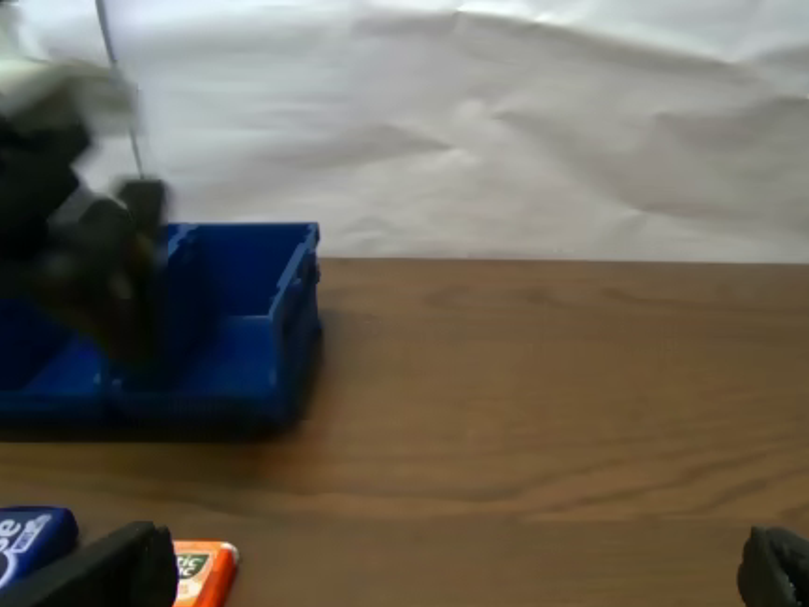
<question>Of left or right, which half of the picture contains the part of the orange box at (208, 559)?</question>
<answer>left</answer>
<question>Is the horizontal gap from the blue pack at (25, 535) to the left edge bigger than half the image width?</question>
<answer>no</answer>
